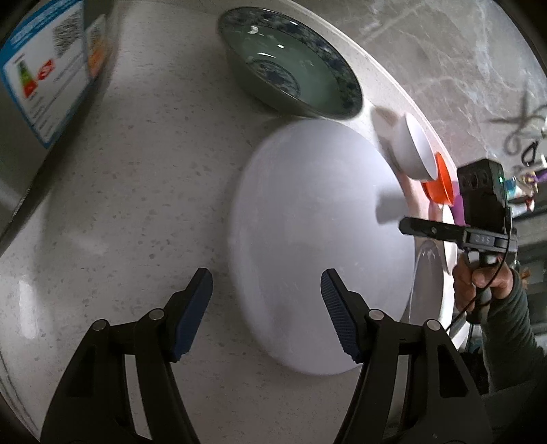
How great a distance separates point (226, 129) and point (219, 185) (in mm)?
39

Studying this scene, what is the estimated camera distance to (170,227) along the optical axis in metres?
0.096

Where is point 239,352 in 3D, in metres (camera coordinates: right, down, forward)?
(-0.016, 0.071, 0.098)

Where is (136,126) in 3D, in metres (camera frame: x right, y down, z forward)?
(-0.075, -0.055, 0.094)

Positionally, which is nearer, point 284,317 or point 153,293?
point 153,293

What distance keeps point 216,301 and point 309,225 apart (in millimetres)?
76

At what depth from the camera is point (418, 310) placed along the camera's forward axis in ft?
0.669

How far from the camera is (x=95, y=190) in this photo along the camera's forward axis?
7.9 centimetres

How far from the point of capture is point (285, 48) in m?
0.145

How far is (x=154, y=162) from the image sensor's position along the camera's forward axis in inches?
3.81

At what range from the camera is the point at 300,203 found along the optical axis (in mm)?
136

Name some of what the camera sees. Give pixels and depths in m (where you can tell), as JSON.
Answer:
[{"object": "large white plate", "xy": [321, 239], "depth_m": 0.140}, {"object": "orange dish", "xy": [440, 180], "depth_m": 0.255}, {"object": "white bowl", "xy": [413, 150], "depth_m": 0.193}, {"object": "steel rice cooker", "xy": [44, 85]}]

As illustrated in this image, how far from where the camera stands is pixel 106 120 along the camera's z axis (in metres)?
0.084

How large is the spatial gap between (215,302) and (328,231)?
0.291ft

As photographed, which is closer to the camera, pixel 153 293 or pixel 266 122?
pixel 153 293

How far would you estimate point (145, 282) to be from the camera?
0.084 meters

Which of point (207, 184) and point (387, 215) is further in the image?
point (387, 215)

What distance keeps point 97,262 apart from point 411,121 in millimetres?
364
